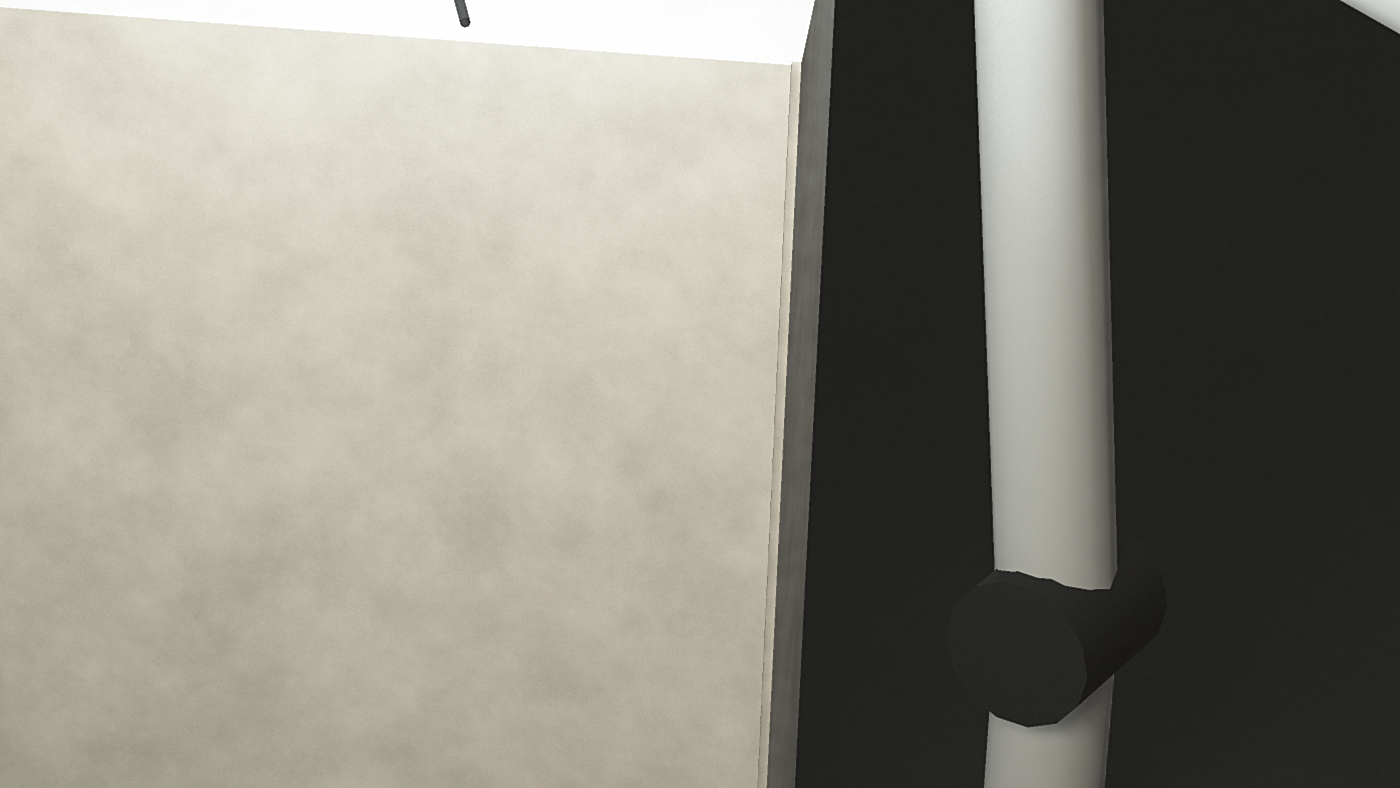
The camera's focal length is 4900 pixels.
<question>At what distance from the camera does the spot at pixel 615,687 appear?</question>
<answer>266 cm</answer>
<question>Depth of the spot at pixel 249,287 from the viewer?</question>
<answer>257 cm</answer>
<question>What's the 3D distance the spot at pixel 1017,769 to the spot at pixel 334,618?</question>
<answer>46 cm</answer>
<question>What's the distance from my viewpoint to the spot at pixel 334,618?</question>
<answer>266 cm</answer>
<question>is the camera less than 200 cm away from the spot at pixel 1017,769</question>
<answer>no</answer>
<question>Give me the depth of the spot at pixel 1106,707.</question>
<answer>289 cm</answer>
